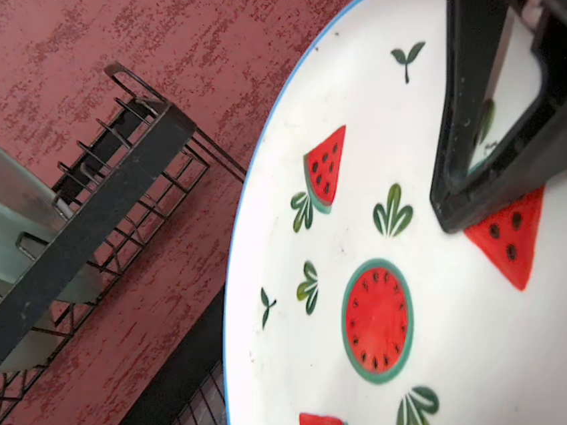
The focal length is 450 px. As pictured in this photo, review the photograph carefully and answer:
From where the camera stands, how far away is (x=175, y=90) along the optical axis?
62.7 cm

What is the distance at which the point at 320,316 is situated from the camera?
0.627 ft

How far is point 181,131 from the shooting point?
26.4 cm

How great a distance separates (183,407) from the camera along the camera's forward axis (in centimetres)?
52.9

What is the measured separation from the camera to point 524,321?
10.7 cm

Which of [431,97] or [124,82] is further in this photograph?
[124,82]

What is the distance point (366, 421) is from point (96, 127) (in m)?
0.530

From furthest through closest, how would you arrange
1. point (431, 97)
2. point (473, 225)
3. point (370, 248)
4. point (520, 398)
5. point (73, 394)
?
point (73, 394), point (370, 248), point (431, 97), point (473, 225), point (520, 398)

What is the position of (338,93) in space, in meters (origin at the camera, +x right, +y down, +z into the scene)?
(0.025, -0.047, 0.192)

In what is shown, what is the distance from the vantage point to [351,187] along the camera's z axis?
18.4cm

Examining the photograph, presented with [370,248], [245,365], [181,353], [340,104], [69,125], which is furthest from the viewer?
[69,125]

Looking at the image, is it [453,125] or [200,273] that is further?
[200,273]

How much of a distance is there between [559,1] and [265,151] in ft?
0.584

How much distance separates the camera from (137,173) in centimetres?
26.0

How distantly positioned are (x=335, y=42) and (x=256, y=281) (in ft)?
0.361

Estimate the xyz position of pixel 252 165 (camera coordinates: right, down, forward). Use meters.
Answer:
(-0.013, -0.022, 0.234)

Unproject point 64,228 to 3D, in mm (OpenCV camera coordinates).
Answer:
(-101, 8, 253)

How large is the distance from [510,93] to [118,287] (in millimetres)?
605

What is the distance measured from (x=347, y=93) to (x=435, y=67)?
4.8 centimetres

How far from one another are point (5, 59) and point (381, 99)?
511mm

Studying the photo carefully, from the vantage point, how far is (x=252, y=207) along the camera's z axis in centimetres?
23.3

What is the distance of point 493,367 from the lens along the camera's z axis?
0.113 m
